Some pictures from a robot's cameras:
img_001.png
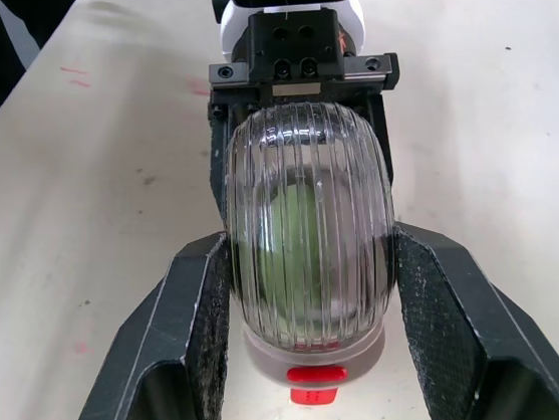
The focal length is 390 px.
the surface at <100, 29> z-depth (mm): 294
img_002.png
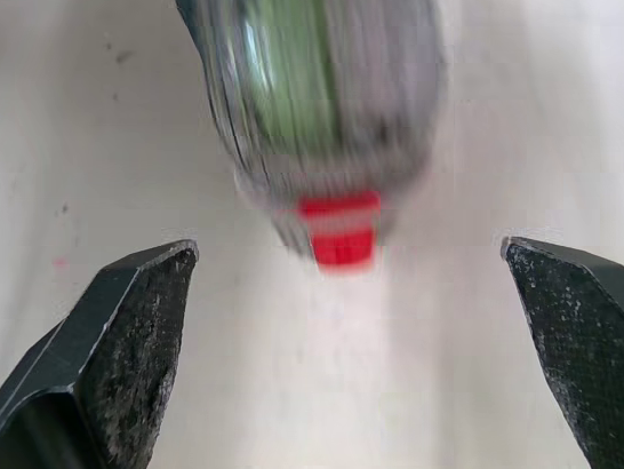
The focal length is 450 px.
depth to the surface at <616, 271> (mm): 76
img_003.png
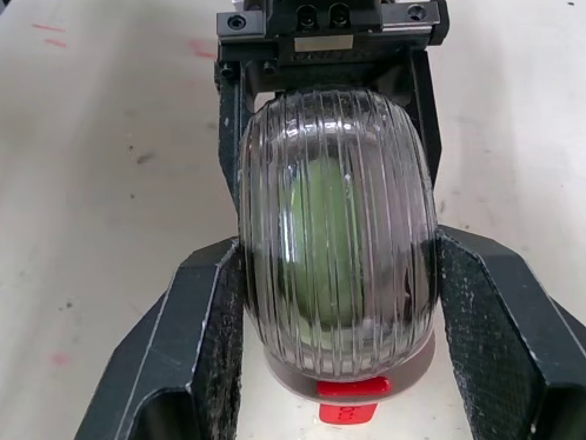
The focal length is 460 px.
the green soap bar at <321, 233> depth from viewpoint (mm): 86
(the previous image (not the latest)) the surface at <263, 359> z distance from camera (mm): 151
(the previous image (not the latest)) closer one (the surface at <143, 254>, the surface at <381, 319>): surface at <143, 254>
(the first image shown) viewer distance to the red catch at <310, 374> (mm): 92
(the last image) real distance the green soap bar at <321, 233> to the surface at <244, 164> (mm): 26
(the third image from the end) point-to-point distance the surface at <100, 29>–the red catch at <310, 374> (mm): 301
